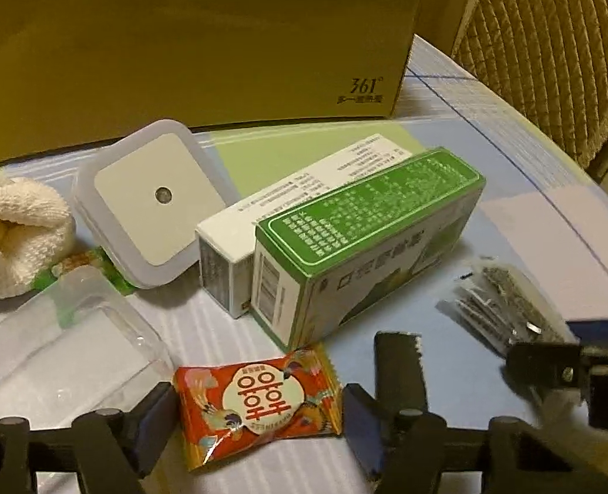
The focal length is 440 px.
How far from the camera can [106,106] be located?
0.808 ft

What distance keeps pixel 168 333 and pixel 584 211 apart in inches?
12.39

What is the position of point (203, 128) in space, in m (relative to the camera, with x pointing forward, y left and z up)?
(0.290, 0.068, 0.082)

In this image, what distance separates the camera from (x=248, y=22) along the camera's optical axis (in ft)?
0.772

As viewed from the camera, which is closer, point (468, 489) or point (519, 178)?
point (468, 489)

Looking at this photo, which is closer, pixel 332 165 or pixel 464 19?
pixel 332 165

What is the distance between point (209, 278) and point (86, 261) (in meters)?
0.059

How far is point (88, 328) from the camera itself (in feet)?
0.577

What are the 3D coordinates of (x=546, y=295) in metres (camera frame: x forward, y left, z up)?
(0.231, -0.145, -0.025)

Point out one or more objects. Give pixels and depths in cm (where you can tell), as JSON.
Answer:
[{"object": "red candy packet", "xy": [257, 404], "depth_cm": 14.9}, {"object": "clear plastic tray", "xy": [54, 366]}, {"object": "white night light", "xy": [153, 202], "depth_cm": 18.2}, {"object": "green-and-white carton", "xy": [365, 242], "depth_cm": 15.7}, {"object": "white carton", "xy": [228, 263], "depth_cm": 16.7}, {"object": "open cardboard box", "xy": [153, 49], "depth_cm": 22.9}]

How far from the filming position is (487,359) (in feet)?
0.642

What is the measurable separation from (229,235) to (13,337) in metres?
0.111

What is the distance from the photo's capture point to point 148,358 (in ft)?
0.564

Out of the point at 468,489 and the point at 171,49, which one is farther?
the point at 171,49

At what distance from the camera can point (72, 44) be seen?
206 mm

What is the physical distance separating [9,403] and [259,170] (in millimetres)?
191

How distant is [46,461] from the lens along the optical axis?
77 millimetres

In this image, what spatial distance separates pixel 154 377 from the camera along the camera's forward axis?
0.166 metres
